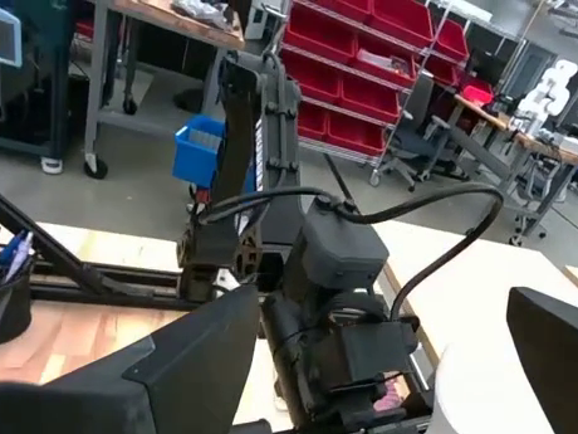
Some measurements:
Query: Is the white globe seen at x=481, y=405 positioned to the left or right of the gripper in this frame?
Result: right
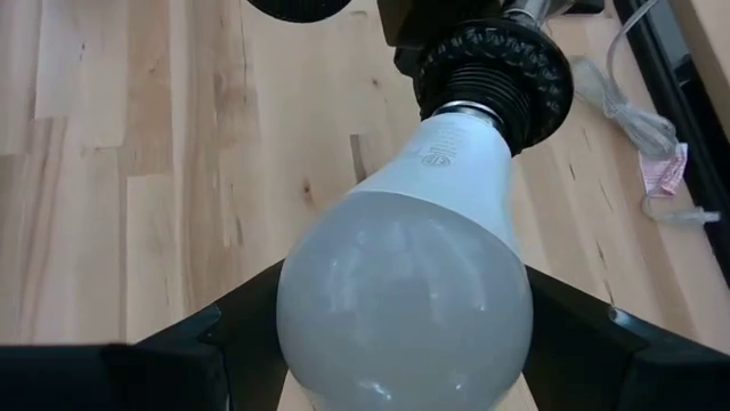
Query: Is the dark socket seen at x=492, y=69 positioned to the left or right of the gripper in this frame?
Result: right
